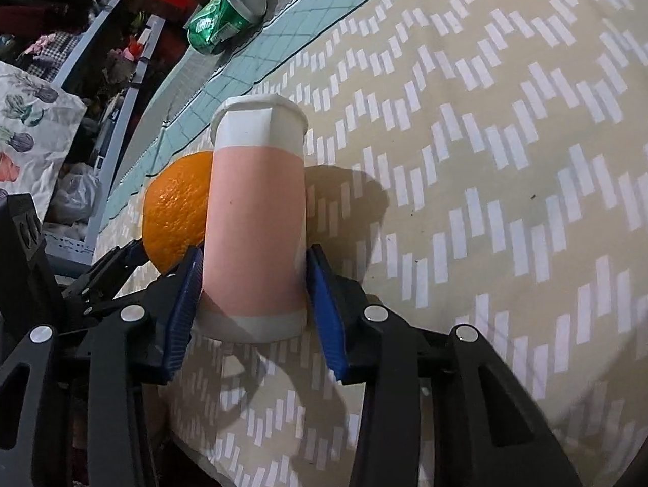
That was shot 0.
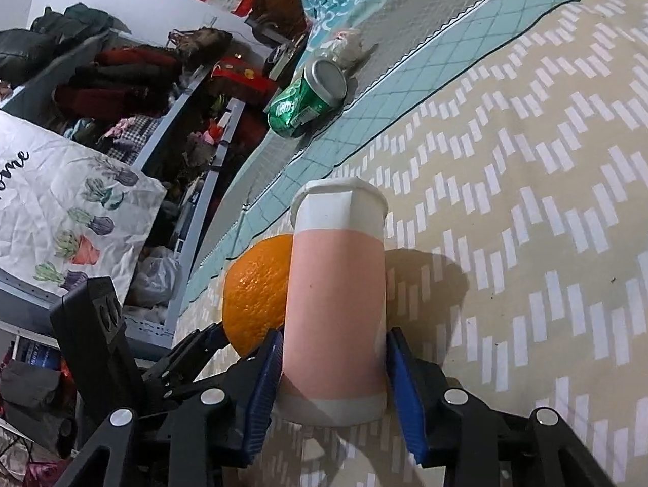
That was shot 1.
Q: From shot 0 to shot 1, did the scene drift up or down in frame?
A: down
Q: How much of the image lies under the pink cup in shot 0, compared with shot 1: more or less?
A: more
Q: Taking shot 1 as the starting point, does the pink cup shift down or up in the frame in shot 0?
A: up
